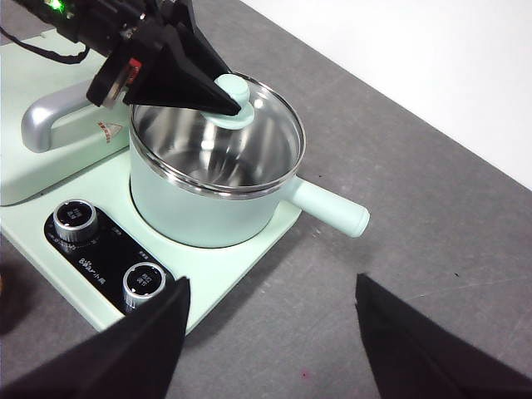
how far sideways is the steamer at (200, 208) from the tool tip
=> 0.060 m to the left or so.
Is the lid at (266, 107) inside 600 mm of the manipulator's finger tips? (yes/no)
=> Yes.
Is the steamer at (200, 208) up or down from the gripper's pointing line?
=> You'd move down.
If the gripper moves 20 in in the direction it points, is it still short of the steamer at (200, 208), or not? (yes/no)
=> No.
